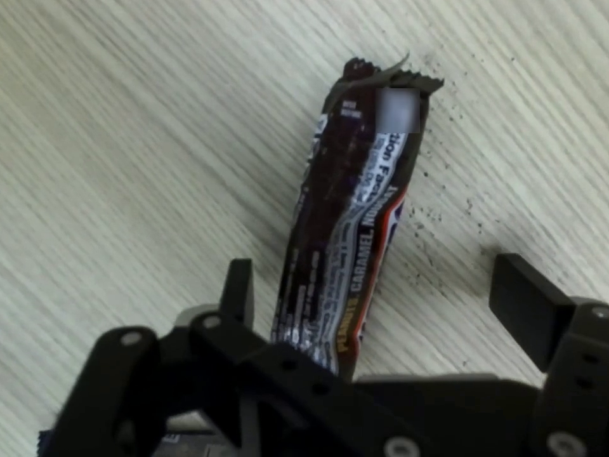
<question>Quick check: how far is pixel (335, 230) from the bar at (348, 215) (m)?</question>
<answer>0.006 m</answer>
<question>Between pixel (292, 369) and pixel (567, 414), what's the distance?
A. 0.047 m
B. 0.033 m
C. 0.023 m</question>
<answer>A</answer>
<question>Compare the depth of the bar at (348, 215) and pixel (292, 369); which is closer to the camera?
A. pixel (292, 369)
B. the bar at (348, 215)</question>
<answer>A</answer>
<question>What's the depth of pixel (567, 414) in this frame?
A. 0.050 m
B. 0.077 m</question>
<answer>B</answer>
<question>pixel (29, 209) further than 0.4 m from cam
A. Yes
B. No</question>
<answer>B</answer>
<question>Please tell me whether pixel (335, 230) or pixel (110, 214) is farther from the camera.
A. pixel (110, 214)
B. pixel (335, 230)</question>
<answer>A</answer>
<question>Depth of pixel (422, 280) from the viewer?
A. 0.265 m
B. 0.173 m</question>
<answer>B</answer>
